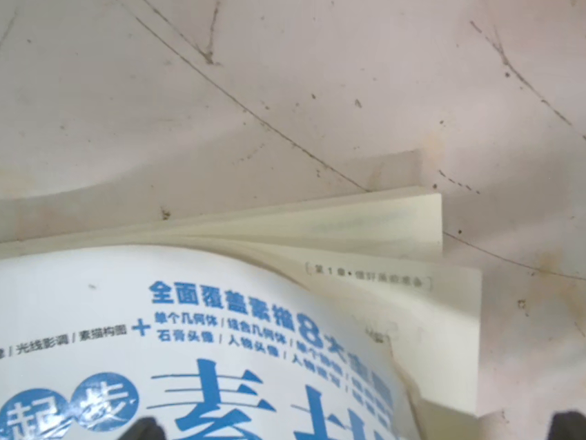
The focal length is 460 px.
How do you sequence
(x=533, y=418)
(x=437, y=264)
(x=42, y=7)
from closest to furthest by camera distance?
(x=42, y=7)
(x=437, y=264)
(x=533, y=418)

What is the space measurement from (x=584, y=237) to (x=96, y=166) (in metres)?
0.187

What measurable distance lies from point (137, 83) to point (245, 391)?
9.5cm

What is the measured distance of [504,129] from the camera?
0.542 feet

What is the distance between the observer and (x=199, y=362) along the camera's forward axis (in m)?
0.152

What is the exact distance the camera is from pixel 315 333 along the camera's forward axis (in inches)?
6.39

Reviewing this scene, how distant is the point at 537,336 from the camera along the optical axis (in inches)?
7.55

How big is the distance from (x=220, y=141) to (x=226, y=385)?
0.236ft

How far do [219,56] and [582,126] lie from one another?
0.466 ft

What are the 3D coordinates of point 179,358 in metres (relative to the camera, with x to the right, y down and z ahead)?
(-0.033, 0.038, 0.151)

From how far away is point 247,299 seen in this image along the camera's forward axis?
15.4cm

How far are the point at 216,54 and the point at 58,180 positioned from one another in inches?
2.26

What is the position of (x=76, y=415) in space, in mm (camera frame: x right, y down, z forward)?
(-61, 52, 150)

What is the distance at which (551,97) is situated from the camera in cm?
16.5

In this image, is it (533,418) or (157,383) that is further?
(533,418)

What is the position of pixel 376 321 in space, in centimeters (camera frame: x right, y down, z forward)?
(3.2, 3.5, 17.6)

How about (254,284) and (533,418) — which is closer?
(254,284)

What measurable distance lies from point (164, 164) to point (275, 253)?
0.147 ft

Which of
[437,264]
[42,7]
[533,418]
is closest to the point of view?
[42,7]

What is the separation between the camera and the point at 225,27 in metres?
0.143

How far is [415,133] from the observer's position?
160 millimetres

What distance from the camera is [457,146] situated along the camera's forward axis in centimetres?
16.4

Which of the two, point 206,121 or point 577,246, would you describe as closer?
point 206,121
